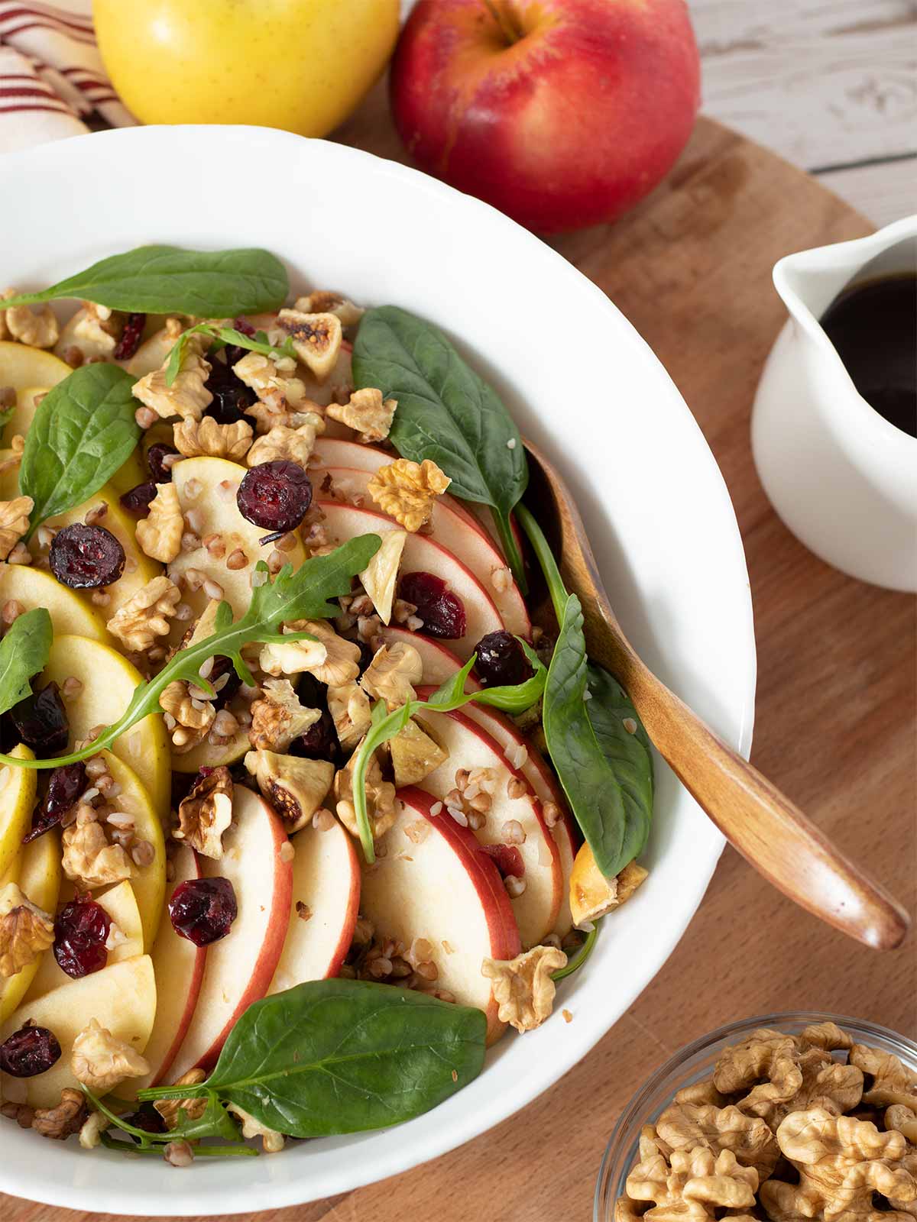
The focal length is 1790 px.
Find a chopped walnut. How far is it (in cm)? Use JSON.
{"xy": [207, 813], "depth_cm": 38.4}
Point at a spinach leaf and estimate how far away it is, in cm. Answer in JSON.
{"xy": [344, 1057], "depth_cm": 37.3}
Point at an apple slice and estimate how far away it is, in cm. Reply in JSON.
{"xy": [247, 932], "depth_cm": 38.2}
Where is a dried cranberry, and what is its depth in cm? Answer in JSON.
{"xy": [56, 800], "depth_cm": 37.9}
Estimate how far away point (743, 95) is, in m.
0.53
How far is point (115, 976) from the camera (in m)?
0.38
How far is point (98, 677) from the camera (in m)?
0.39
